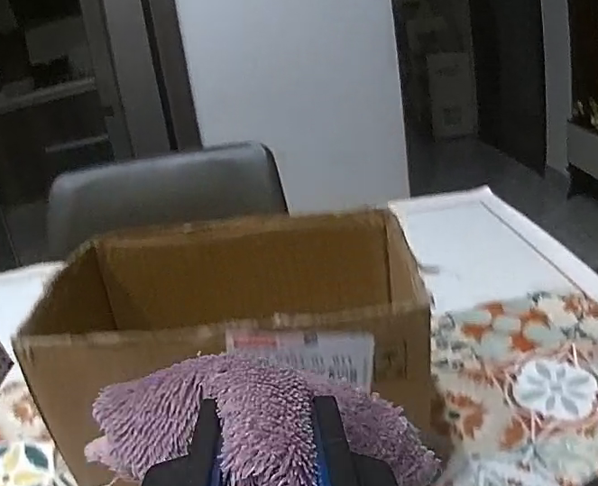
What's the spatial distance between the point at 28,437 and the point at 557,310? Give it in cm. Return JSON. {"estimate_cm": 50.4}
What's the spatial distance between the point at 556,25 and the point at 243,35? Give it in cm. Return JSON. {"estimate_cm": 175.5}
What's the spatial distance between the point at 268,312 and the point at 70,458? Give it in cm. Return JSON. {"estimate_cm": 18.4}
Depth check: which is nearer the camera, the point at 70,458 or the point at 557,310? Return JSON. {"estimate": "point at 70,458"}
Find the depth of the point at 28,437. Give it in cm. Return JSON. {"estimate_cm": 42.2}
